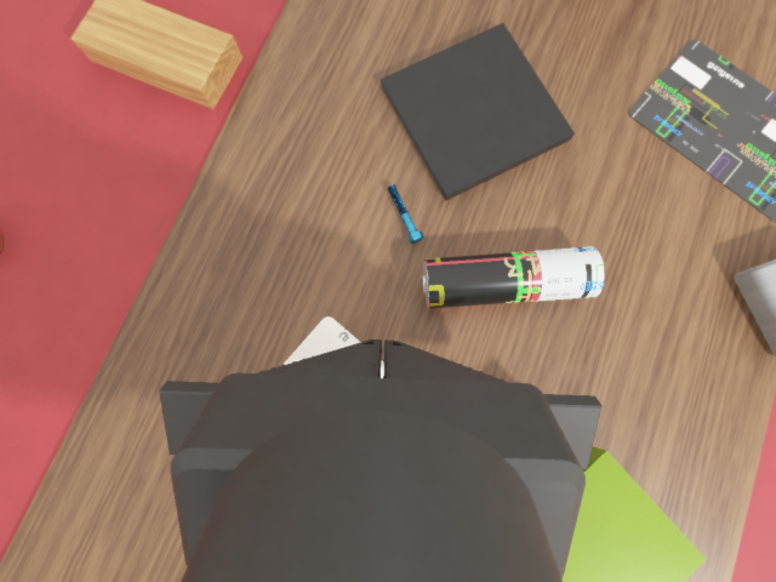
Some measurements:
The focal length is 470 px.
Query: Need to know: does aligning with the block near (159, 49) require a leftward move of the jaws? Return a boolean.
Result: True
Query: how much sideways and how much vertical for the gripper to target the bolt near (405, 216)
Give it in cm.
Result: 0.9 centimeters to the right and 4.2 centimeters up
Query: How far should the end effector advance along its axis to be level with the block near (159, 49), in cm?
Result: 8.2 centimeters
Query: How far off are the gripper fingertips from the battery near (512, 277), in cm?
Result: 5.8 centimeters
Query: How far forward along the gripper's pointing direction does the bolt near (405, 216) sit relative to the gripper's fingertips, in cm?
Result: 4.5 centimeters
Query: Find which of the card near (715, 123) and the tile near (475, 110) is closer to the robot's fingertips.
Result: The tile
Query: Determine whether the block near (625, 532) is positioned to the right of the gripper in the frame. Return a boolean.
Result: True
